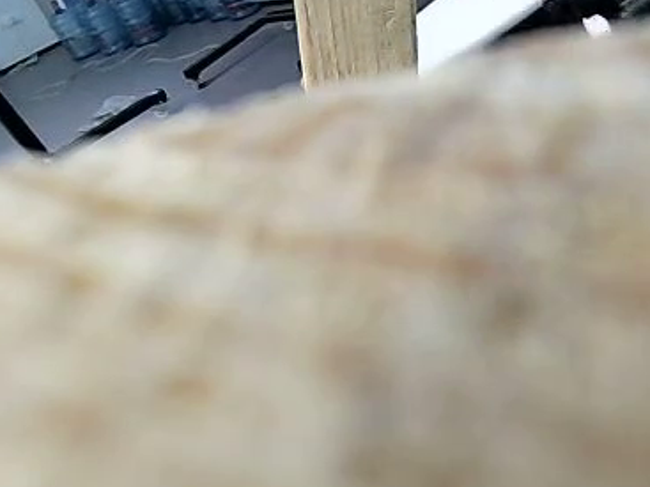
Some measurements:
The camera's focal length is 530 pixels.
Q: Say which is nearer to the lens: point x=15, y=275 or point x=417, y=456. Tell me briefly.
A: Going with point x=417, y=456.
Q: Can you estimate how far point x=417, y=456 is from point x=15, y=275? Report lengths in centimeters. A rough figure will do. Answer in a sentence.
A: That's roughly 6 cm.
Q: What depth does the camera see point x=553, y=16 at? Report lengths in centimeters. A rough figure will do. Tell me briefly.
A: 13 cm or so.
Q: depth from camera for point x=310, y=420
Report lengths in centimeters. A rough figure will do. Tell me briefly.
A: Approximately 7 cm.
